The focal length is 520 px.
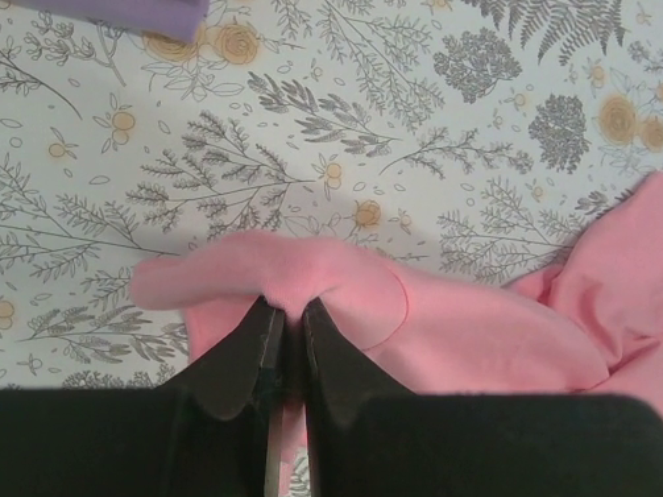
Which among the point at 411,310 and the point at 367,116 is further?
the point at 367,116

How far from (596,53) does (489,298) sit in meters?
0.250

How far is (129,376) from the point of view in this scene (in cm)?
31.0

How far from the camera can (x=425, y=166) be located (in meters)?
0.376

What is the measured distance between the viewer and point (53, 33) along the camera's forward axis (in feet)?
0.947

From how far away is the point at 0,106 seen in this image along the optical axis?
28.1 cm

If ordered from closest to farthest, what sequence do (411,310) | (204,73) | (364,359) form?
(364,359) → (411,310) → (204,73)

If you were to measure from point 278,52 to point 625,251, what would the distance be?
0.325m

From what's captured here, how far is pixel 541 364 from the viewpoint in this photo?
0.358m

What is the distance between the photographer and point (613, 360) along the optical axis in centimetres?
42.9

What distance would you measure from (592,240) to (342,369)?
0.399 metres

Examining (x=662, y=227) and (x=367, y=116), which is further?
(x=662, y=227)

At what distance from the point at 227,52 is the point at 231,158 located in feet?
0.225

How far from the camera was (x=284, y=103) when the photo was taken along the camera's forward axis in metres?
0.339

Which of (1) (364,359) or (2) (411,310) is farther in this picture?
(2) (411,310)

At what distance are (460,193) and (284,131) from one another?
0.459 feet

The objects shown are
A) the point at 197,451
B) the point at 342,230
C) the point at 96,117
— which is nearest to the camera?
the point at 197,451

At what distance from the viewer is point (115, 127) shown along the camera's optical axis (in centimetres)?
30.3

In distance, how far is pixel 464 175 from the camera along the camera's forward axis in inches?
15.27

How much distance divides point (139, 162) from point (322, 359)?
0.837 feet

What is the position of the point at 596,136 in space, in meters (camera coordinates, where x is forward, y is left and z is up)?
(0.429, -0.214, 0.091)

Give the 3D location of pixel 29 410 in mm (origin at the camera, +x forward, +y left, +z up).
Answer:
(32, 20, -11)

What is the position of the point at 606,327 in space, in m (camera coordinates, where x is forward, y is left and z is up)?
(0.419, -0.215, -0.062)
